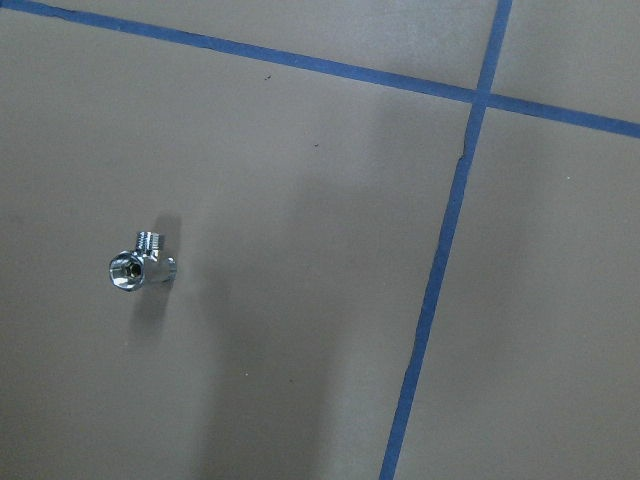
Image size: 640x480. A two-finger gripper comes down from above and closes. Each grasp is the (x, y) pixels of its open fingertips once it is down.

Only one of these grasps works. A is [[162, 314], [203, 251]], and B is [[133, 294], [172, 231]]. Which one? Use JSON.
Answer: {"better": "B", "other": "misses"}

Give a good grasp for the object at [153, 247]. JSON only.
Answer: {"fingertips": [[139, 203], [150, 320]]}

